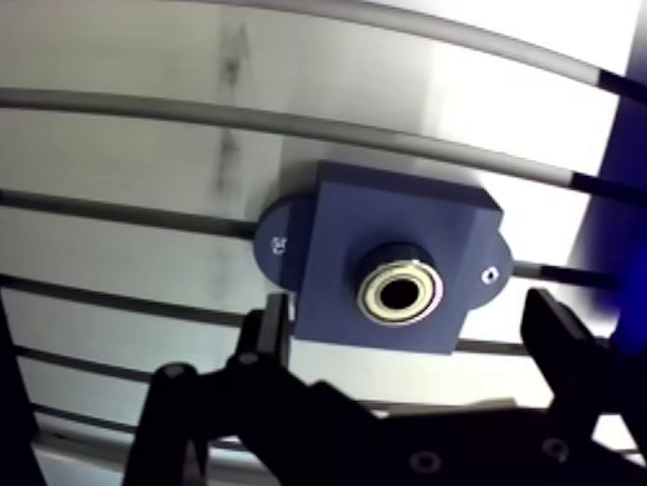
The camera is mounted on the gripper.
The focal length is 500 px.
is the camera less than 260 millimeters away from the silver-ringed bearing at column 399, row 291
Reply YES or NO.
YES
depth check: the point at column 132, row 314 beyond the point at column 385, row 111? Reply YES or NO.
YES
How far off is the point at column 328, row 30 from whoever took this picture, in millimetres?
177 millimeters
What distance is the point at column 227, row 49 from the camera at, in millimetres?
180 millimeters
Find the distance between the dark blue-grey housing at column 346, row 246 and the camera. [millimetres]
194 millimeters
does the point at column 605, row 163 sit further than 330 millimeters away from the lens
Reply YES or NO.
NO
